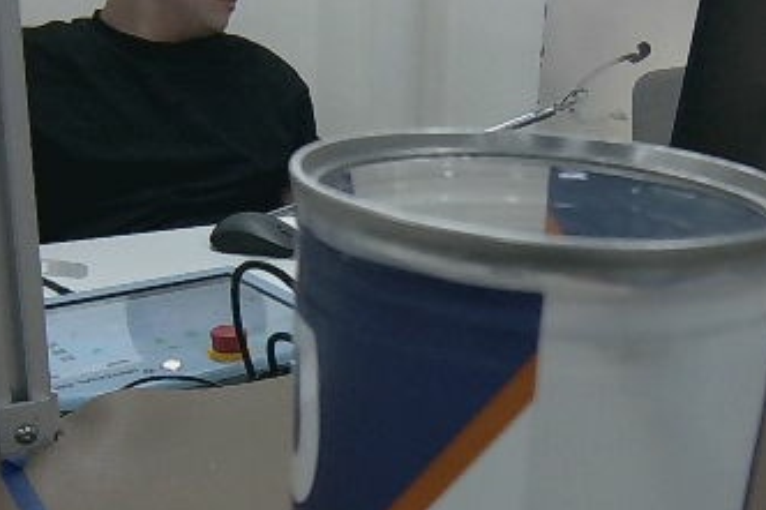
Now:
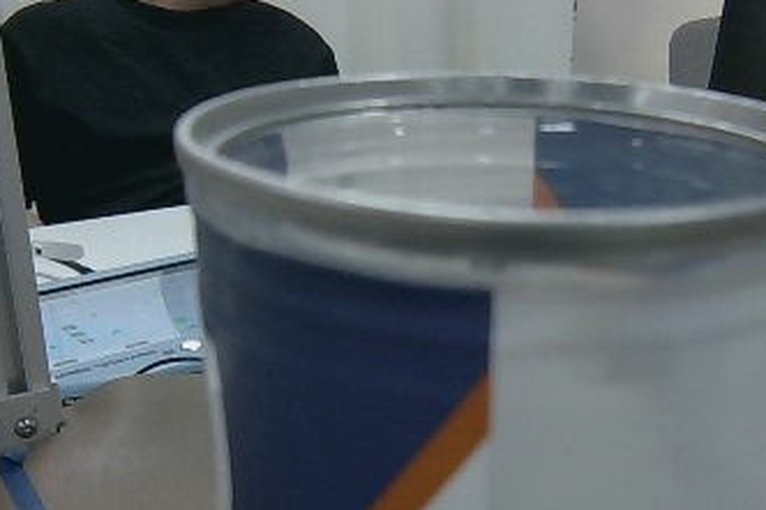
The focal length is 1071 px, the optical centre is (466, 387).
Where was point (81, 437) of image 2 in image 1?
[78, 445]
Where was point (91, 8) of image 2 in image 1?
[72, 35]
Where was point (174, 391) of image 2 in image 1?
[163, 405]
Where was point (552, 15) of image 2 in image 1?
[520, 58]
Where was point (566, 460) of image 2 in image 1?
[586, 419]
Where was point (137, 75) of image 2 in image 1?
[115, 102]
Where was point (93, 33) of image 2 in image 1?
[73, 60]
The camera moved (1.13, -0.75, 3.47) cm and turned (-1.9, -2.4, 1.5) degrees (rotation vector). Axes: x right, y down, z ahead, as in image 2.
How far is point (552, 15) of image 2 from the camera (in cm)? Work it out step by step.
Match in image 1: (520, 58)
Lens distortion: small
With the camera's turn undone = (520, 58) rotated by (1.9, 2.4, -1.5) degrees = (557, 16)
Parallax in x = 557 - 552 = 5 px, too small to triangulate
Estimated depth ≈ 226.5 cm
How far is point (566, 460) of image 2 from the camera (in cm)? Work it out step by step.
Match in image 1: (586, 419)
Lens distortion: small
With the camera's turn undone = (586, 419) rotated by (1.9, 2.4, -1.5) degrees = (632, 380)
Parallax in y = 380 - 460 = -80 px
Pixels from centre = 380 - 387 = -7 px
Depth = (focal length · move down - pixels from centre · move ahead) / parallax = (1071 · (-0.75) - (-7) · 3.47) / (-80) = (-803.25 - (-24.29)) / (-80) = -778.96 / (-80) = 9.7 cm
